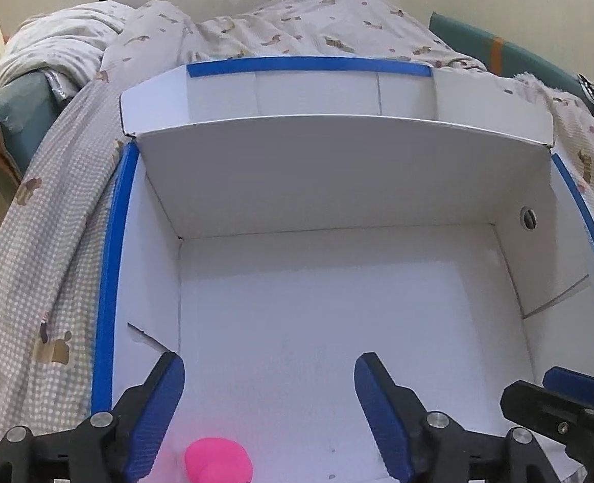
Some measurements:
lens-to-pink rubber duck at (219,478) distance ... 5.9 inches.
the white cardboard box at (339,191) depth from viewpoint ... 9.6 inches.
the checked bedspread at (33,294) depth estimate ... 9.6 inches.
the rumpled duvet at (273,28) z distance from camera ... 36.2 inches.
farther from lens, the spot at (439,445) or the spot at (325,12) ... The spot at (325,12).
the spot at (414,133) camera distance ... 7.8 inches.
